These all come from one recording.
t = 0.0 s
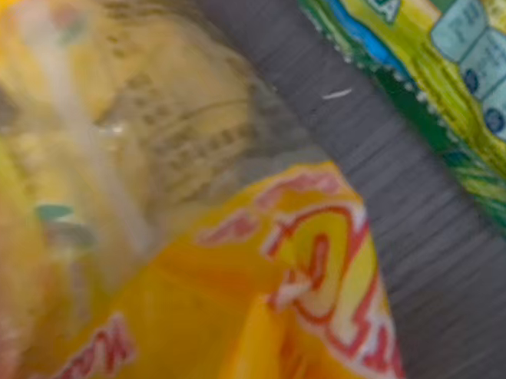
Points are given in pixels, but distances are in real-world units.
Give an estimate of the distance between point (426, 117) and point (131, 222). My estimate is 6.0 centimetres.
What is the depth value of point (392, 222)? Around 12.5 centimetres.
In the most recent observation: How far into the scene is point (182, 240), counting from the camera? I'd say 8.6 centimetres.
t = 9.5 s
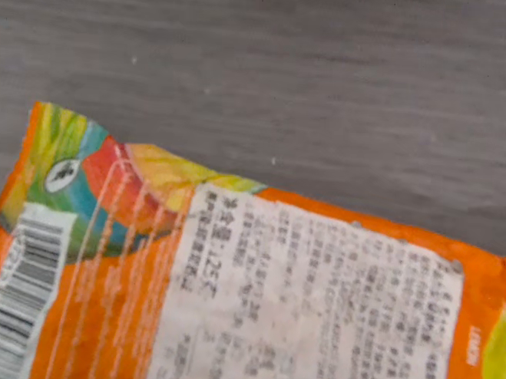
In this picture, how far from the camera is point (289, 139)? It's about 13.0 centimetres away.
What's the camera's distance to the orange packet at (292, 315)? Its depth is about 9.6 centimetres.
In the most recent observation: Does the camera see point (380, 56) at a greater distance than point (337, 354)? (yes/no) yes
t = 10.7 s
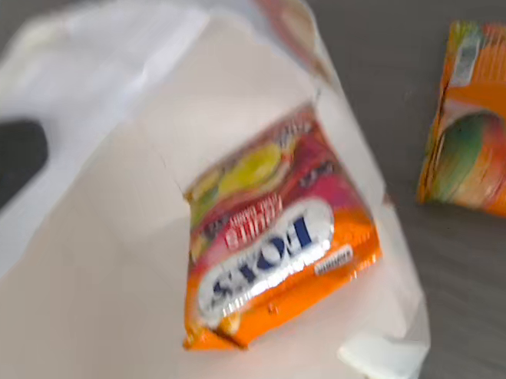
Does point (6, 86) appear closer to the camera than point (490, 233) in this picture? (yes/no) yes
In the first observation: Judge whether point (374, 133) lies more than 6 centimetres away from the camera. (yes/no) yes
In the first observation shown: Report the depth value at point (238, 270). It's about 8.3 centimetres away.
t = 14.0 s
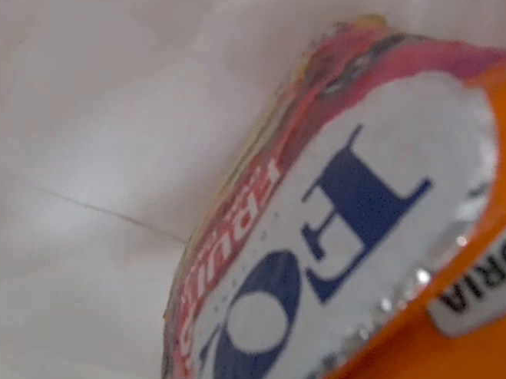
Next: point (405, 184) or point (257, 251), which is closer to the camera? Should be point (405, 184).
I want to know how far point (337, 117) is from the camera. Approximately 8.5 centimetres.
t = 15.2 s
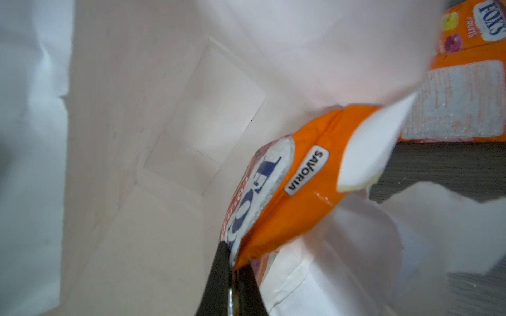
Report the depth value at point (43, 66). It's about 6.0 centimetres away.
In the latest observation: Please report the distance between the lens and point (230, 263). That's 7.3 centimetres.
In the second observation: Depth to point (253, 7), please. Roughly 13.4 centimetres.
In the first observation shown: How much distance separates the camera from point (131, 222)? Around 8.7 centimetres.
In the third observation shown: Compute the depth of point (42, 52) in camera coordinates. Close to 12.4 centimetres.
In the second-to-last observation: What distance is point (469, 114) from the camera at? 6.2 centimetres, roughly.
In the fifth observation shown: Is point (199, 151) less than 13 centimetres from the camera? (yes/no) no
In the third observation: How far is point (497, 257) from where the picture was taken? The camera is 33.6 centimetres from point (497, 257).
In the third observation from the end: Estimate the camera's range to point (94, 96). The camera is 13.9 centimetres from point (94, 96).
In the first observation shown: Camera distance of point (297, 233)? 8.4 centimetres.
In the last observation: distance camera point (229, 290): About 6.2 centimetres.
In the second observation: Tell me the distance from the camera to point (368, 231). Estimated at 10.3 centimetres.
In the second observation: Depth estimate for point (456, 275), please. 10.4 centimetres.
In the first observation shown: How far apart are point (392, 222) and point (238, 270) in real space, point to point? I get 5.6 centimetres.
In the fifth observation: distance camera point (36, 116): Estimated at 6.4 centimetres.
